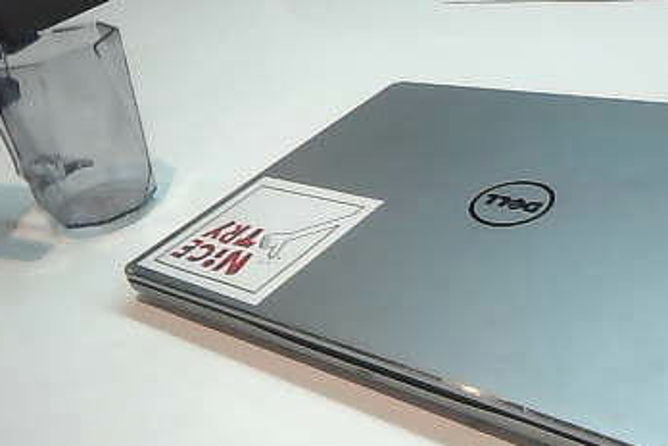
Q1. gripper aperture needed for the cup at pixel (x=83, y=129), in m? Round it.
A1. 0.08 m

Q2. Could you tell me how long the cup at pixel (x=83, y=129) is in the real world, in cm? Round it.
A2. 12 cm

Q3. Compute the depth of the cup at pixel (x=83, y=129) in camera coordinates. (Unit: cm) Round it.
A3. 49 cm

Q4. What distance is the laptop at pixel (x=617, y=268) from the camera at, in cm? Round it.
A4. 35 cm

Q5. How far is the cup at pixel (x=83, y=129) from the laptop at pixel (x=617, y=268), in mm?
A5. 310 mm

